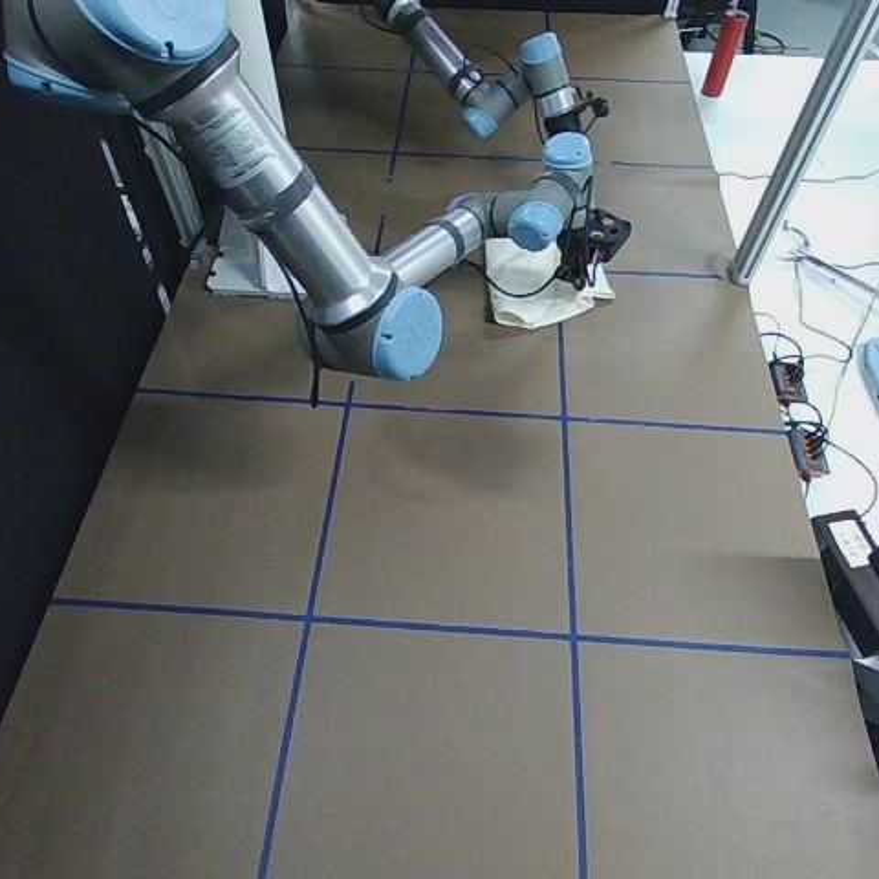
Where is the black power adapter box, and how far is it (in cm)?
(872, 619), 106.7 cm
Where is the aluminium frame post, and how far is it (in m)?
(859, 32), 1.019 m
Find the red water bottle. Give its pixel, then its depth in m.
(726, 50), 1.953 m
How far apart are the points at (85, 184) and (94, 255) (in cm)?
11.7
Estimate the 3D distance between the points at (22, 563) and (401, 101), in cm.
146.4
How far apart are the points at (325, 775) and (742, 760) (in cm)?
56.0
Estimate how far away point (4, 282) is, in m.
0.933
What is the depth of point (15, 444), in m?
0.989
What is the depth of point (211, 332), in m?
1.356
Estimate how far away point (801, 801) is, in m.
0.880
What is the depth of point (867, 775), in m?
0.899
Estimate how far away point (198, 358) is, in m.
1.312
